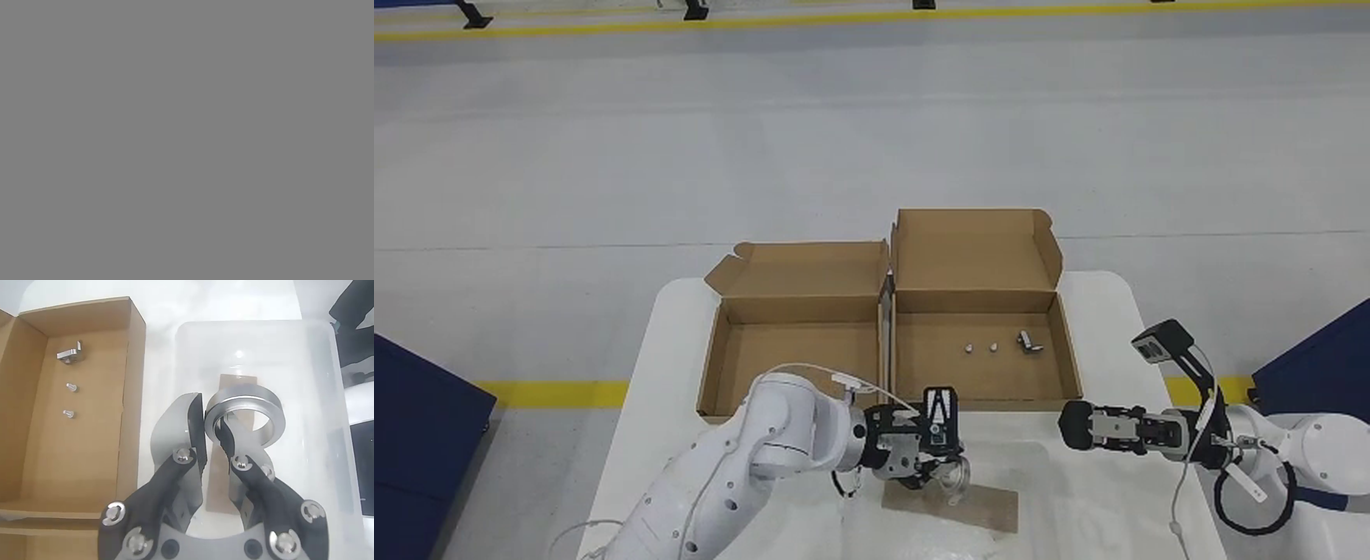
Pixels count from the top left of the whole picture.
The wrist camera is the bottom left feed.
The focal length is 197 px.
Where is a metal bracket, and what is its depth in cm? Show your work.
Pixel: (71, 353)
Opposite edges: (61, 361), (82, 348)
Span in the image = sqrt((82 - 61)**2 + (361 - 348)**2) = 25 px
Physical span ~ 4.3 cm
Depth = focal length * physical span / span in the image = 197 * 4.3 / 25 = 33.9 cm
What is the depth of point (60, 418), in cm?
32.9
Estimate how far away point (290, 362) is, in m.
0.329
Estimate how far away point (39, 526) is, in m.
0.231
